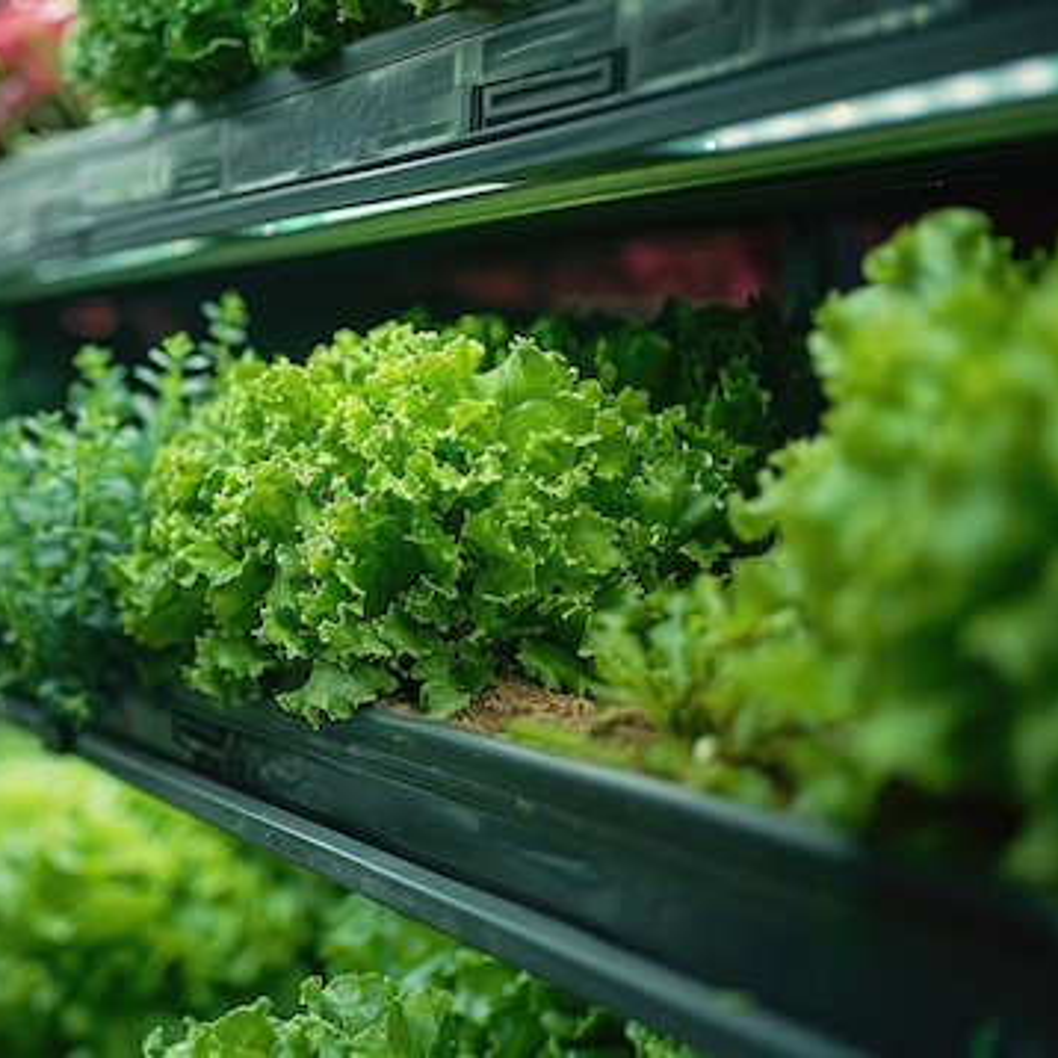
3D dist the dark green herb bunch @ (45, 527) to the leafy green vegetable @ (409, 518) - 25.7 centimetres
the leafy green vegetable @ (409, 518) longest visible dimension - 22.1 centimetres
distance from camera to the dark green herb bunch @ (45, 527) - 100.4 centimetres
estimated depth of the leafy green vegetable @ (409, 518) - 78.9 centimetres
